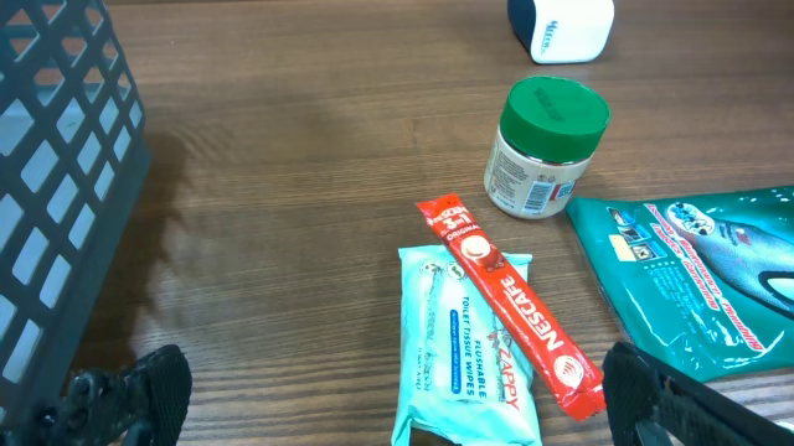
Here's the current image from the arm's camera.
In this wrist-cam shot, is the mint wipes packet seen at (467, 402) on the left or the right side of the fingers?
right
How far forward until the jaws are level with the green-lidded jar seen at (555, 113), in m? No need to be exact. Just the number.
0.19
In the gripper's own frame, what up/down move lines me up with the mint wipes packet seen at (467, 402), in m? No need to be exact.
0.09 down
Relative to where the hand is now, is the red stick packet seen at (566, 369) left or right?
right
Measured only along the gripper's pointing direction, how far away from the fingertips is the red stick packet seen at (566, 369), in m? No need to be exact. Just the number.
0.08
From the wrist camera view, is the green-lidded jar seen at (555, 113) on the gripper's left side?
No
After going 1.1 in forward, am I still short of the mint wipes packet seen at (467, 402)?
Yes
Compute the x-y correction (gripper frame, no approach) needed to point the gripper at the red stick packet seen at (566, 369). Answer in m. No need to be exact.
0.08 right, 0.08 down
